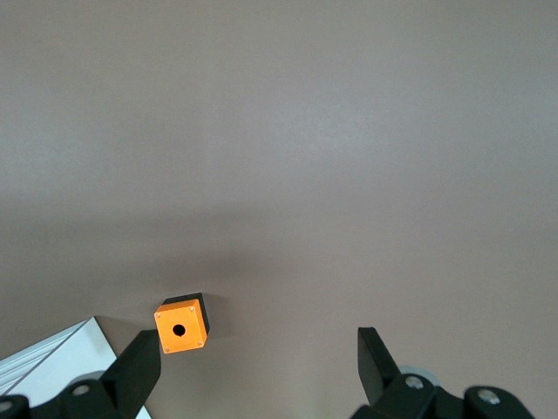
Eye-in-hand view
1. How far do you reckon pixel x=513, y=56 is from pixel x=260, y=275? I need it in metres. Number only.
0.597
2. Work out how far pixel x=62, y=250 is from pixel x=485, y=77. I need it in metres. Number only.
0.829
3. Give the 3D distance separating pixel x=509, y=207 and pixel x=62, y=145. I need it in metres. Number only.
0.824
